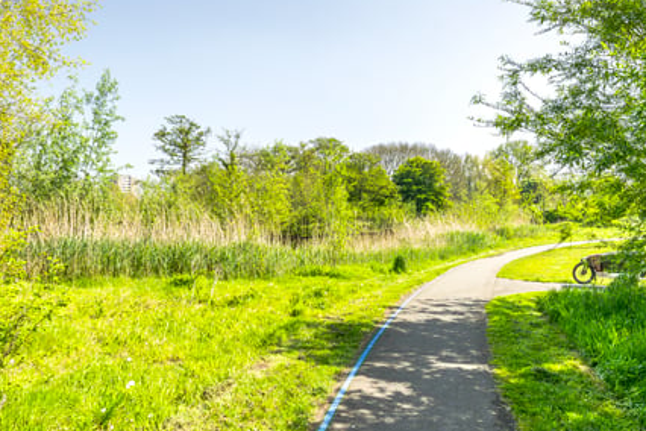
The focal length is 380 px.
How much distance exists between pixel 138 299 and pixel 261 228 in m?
7.32

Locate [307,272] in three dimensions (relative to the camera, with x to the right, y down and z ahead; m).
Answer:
(-0.63, 2.13, 13.92)

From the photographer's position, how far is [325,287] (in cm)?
1149

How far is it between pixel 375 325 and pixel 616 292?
545cm

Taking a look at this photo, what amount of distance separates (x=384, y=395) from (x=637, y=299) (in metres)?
6.50

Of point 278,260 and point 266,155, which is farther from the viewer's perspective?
point 266,155

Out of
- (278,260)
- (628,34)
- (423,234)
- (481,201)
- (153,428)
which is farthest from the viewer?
(481,201)

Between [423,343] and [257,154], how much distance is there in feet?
96.4

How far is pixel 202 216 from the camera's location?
1468 cm

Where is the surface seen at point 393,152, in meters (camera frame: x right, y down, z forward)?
(9.78, -8.74, 54.61)

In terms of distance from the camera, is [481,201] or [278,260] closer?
[278,260]

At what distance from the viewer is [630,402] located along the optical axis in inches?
190

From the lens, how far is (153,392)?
4701 mm

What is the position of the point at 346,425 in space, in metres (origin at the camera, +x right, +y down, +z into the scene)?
(0.26, 2.46, 4.40)

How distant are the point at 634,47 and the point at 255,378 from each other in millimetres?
7689

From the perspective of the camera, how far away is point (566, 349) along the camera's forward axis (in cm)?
704

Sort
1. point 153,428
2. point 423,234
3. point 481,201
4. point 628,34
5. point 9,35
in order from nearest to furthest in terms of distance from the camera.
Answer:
point 153,428
point 628,34
point 9,35
point 423,234
point 481,201

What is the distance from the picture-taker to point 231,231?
14726mm

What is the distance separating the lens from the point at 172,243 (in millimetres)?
12971

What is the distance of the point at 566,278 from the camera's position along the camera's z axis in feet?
48.5

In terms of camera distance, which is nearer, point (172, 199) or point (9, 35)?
point (9, 35)

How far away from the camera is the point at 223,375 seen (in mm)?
5444

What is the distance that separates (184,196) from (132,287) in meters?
8.01
